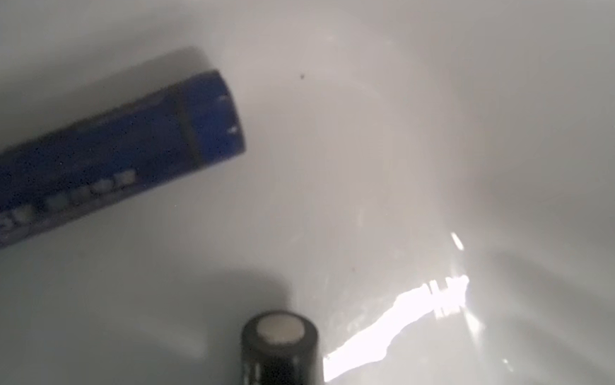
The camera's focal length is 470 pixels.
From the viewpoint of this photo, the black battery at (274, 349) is 82 millimeters away.
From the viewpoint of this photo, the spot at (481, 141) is 87 millimeters away.
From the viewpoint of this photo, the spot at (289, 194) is 85 millimeters away.
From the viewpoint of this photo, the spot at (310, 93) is 78 millimeters away.
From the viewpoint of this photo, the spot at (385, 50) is 78 millimeters away.
